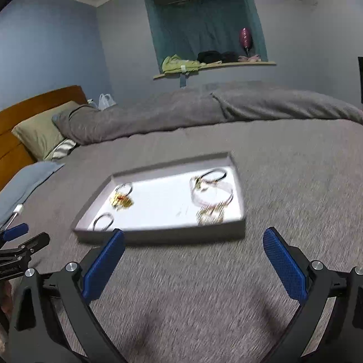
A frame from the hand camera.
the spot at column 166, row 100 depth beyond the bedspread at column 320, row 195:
790 millimetres.
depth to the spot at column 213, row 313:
126 millimetres.
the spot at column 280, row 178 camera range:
279 millimetres.
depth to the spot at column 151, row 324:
125 millimetres.
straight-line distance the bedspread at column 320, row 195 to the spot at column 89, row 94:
2225 millimetres.
